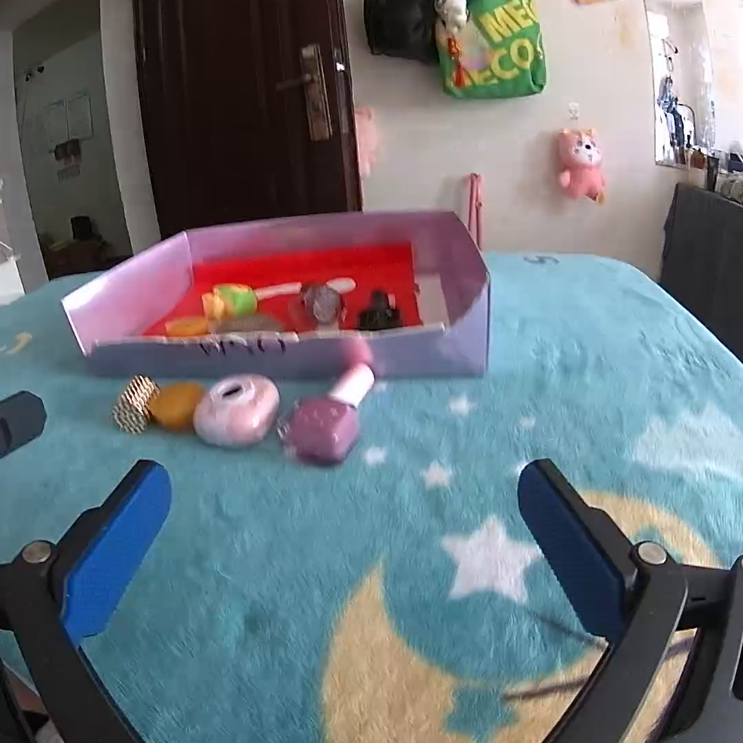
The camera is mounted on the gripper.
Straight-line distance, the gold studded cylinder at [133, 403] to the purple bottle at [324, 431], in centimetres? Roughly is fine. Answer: ~12 centimetres
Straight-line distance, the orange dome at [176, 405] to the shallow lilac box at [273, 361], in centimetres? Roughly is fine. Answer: ~7 centimetres
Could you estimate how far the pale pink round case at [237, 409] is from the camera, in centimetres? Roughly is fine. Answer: ~22 centimetres
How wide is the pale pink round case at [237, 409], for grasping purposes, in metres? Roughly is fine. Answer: ~0.05 metres
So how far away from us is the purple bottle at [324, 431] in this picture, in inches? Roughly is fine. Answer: ~8 inches
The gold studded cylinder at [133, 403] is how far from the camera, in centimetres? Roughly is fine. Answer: ~24 centimetres
